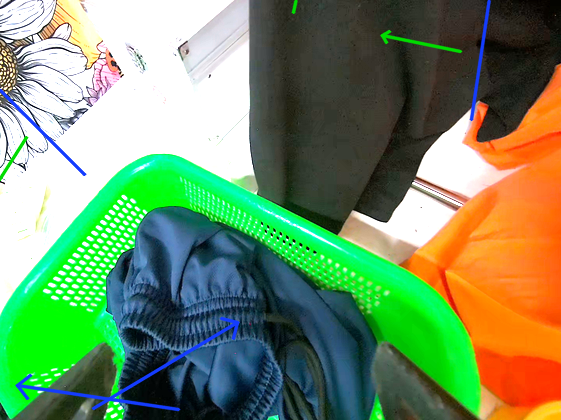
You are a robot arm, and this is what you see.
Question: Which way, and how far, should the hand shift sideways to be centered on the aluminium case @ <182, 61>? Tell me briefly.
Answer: Just about 74 mm to the left.

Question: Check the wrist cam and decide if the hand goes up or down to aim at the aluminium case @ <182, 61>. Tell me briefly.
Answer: The gripper should go up.

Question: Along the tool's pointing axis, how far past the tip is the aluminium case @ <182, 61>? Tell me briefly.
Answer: About 288 mm, forward only.

